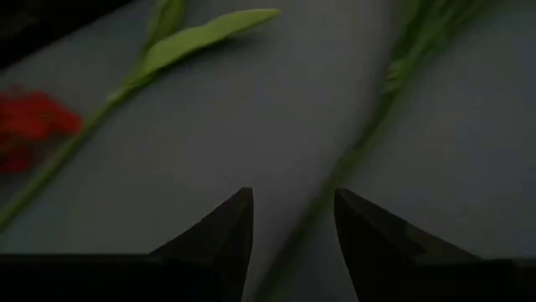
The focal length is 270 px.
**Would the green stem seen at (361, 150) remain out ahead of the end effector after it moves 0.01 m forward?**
Yes.

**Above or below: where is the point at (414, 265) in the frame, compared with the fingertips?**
In the frame, the point at (414, 265) is below the fingertips.

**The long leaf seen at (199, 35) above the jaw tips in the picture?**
Yes.

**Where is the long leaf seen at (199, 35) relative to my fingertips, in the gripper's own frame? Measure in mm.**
In the gripper's own frame, the offset from the fingertips to the long leaf seen at (199, 35) is 52 mm left, 64 mm up and 76 mm forward.

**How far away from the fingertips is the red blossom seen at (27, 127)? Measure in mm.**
The fingertips are 151 mm from the red blossom seen at (27, 127).

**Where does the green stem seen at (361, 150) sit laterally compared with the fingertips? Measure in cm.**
Looks like 3.1 cm right.

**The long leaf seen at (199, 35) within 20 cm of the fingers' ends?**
Yes.

